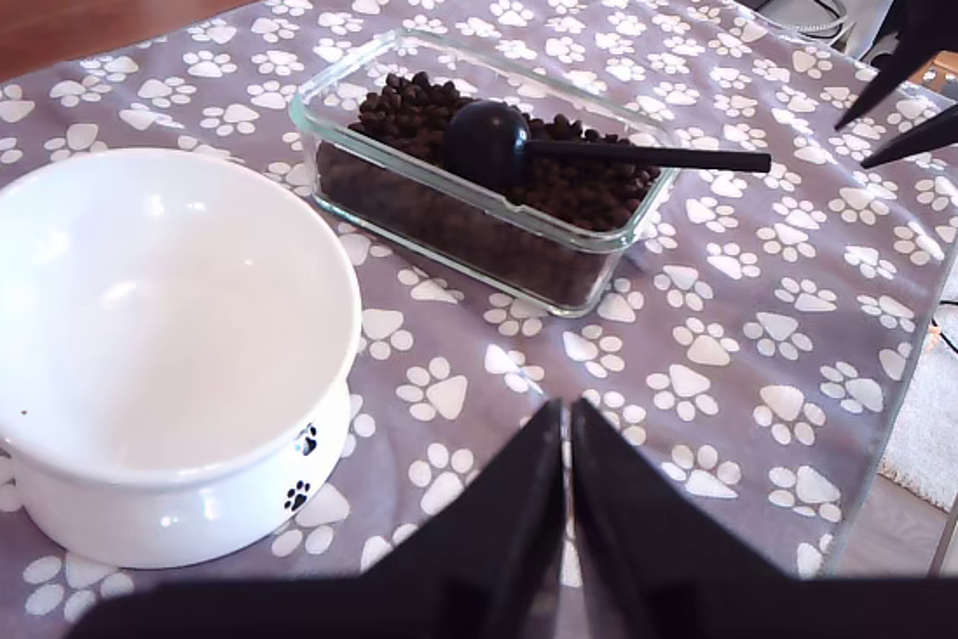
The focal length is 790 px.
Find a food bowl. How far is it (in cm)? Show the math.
Position in the image: (152, 350)
Endpoints: (164, 149), (164, 568)
Apparent size = 568 - 149 = 419 px
Real size ~ 15.1 cm
Depth = focal length * real size / apparent size = 790 * 15.1 / 419 = 28.5 cm
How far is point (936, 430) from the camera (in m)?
1.331
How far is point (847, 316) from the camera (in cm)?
42.8
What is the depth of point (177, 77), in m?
0.491
